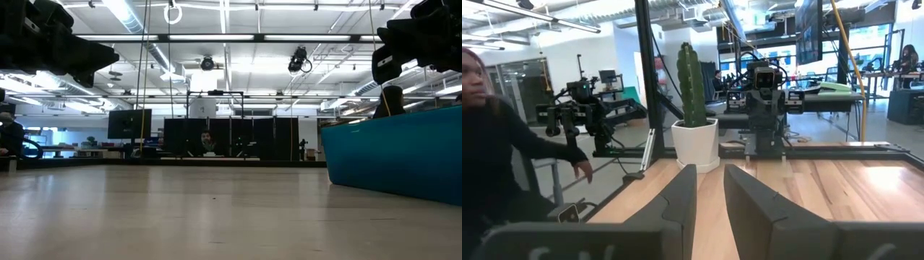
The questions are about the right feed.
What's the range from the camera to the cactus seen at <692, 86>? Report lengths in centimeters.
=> around 64.1 cm
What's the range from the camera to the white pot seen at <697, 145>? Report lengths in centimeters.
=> around 64.7 cm
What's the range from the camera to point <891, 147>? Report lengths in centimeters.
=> around 66.9 cm
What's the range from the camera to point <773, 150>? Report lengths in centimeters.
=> around 72.0 cm
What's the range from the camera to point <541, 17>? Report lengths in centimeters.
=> around 477.1 cm
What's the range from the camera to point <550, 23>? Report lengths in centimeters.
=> around 504.2 cm
